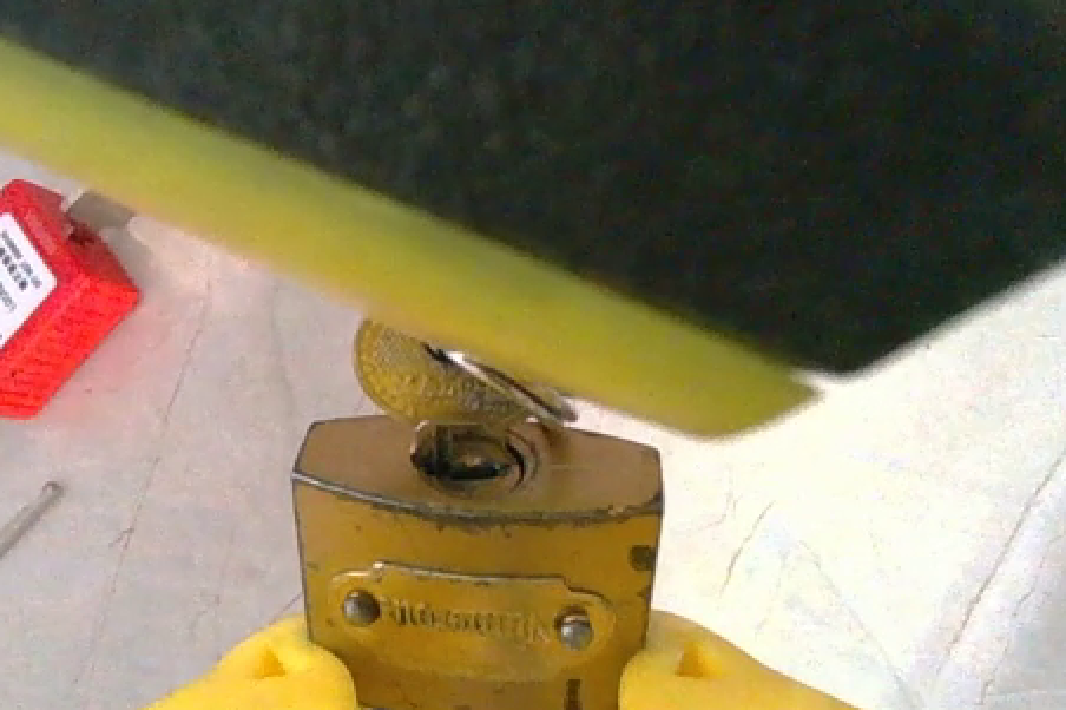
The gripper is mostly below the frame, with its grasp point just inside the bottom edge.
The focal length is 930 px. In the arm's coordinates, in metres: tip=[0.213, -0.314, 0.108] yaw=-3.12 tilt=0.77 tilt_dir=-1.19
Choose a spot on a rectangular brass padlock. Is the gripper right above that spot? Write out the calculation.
Rectangular brass padlock: pixel (472, 607)
Spot straight below the gripper: (641, 633)
Offset right in the picture ≈ 0.006 m, after correcting for the viewing angle (in raw pixels, the point is left of the landing spot)
Offset up in the picture ≈ 0.008 m
Picture right, in the arm's axes = (cos(yaw), sin(yaw)) = (cos(-3.12), sin(-3.12)) = (-1.000, -0.022)
Picture up, in the arm's axes = (-sin(yaw), cos(yaw)) = (0.022, -1.000)
Move = offset right · picture right + offset up · picture up = 0.006 · (-1.000, -0.022) + 0.008 · (0.022, -1.000) = (-0.006, -0.008) m
Goal = tip + move = (0.213, -0.314) + (-0.006, -0.008) = (0.207, -0.322) m
Distance to move = √((-0.006)² + (-0.008)²) = 0.010 m
Lined up (within 0.02 m)? 0.010 < 0.02, so yes
